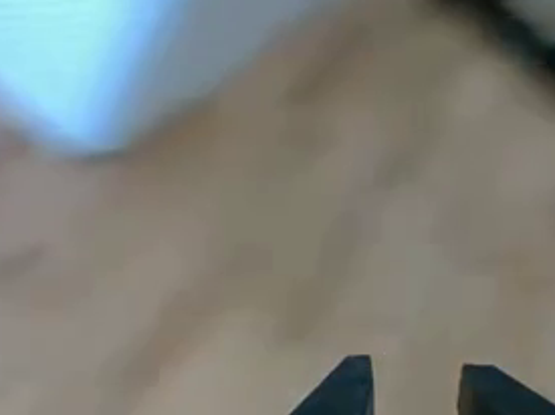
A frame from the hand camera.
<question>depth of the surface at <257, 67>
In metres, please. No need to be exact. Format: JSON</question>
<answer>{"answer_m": 0.42}</answer>
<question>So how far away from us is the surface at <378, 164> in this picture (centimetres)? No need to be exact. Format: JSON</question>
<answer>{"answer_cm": 42}</answer>
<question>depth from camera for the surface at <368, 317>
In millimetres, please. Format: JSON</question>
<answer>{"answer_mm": 343}</answer>
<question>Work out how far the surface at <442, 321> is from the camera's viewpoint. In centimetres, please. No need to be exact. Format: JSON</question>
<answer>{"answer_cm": 36}</answer>
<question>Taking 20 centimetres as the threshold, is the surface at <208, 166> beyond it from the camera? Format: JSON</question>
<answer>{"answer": true}</answer>
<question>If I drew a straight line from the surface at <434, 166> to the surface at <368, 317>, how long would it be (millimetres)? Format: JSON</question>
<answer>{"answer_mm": 144}</answer>
